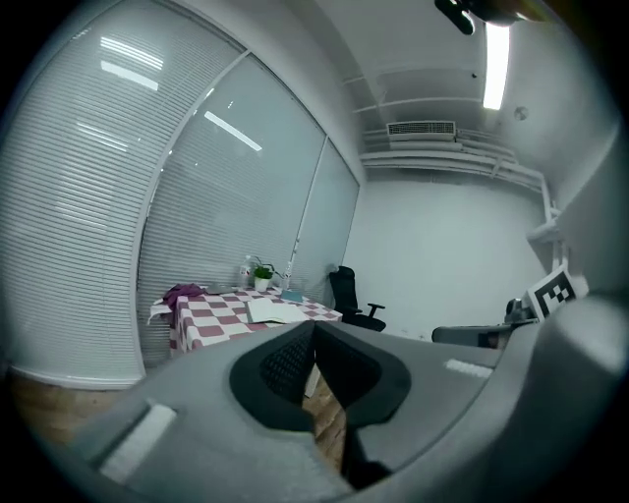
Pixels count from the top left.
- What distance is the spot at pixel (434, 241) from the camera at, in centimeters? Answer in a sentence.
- The depth is 179 cm.
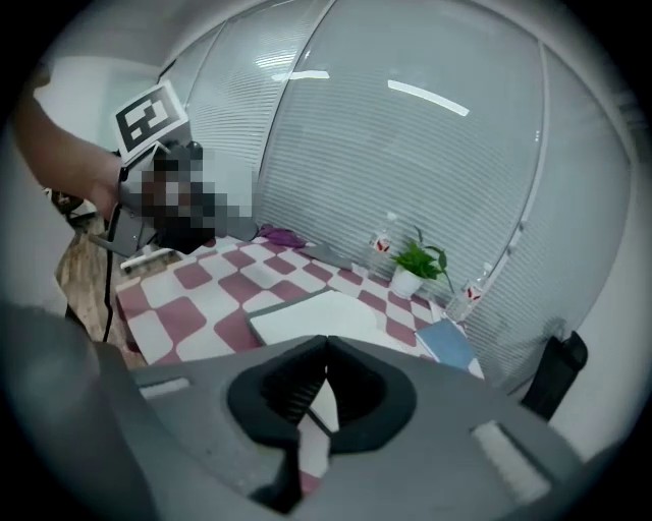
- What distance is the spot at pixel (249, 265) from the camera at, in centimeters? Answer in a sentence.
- The depth is 38 cm.
